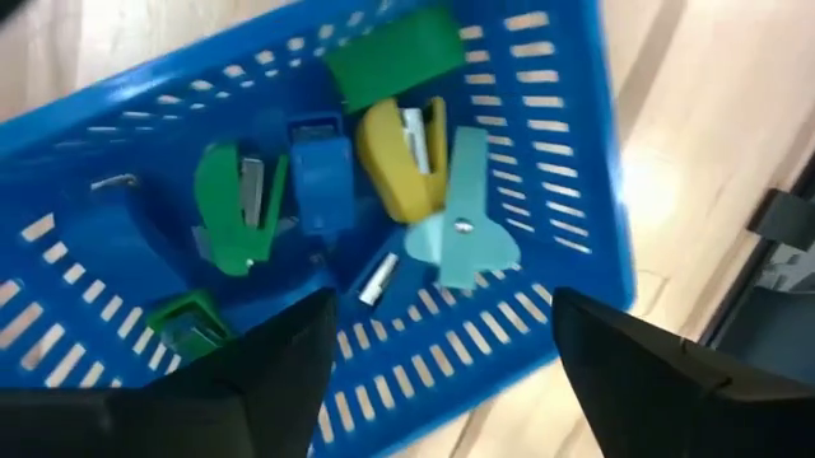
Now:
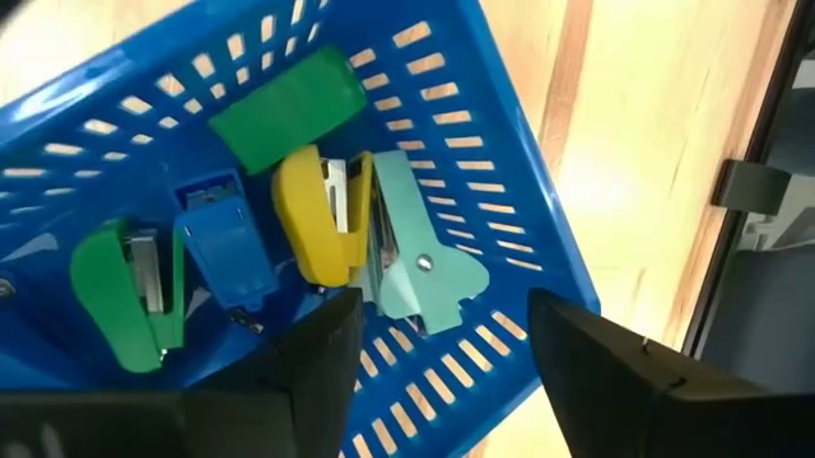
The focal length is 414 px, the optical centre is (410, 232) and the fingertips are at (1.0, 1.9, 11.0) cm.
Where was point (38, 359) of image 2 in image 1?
[158, 245]
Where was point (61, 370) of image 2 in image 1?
[172, 259]
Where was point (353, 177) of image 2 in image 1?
[429, 122]
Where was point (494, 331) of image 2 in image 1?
[516, 310]
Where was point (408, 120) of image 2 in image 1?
[496, 97]
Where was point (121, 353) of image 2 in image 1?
[219, 255]
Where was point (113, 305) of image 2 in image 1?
[222, 212]
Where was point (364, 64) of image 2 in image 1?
[471, 38]
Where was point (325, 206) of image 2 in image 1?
[406, 150]
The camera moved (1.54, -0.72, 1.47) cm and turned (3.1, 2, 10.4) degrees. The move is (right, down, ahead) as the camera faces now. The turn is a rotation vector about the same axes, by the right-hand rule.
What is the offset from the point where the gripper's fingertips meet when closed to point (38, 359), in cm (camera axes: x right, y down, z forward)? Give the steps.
Same point in image 1: (158, 245)
Lens distortion: small
Without the rotation = (158, 245) rotated by (-3.1, -2, -10.4) degrees = (145, 316)
Disparity in x = 145 − 38 = 107 px
Pixels from centre = 145 − 410 = -265 px
Depth = (focal length × move right − pixels from centre × move ahead) ÷ disparity = (414 × 1.54 − (-265) × 1.47) ÷ 107 = (637.56 − (-389.55)) ÷ 107 = 1027.11 ÷ 107 = 9.6 cm
Right of the camera ≈ -8.8 cm
Down from the camera ≈ 3.0 cm
From the fingertips = (right, down, depth) − fingertips = (-8.8, 3.0, 9.6) − (1.0, 1.9, 11.0) = (-9.8, 1.1, -1.4) cm
Is that point where the fingertips would close? no
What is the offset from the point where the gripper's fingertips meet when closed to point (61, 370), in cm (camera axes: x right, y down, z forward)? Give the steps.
Same point in image 1: (172, 259)
Lens distortion: small
Without the rotation = (172, 259) rotated by (-3.1, -2, -10.4) degrees = (162, 327)
Disparity in x = 162 − 61 = 101 px
Pixels from centre = 162 − 410 = -248 px
Depth = (focal length × move right − pixels from centre × move ahead) ÷ disparity = (414 × 1.54 − (-248) × 1.47) ÷ 101 = (637.56 − (-364.56)) ÷ 101 = 1002.12 ÷ 101 = 9.9 cm
Right of the camera ≈ -8.5 cm
Down from the camera ≈ 3.4 cm
From the fingertips = (right, down, depth) − fingertips = (-8.5, 3.4, 9.9) − (1.0, 1.9, 11.0) = (-9.5, 1.5, -1.1) cm
Is that point where the fingertips would close? no
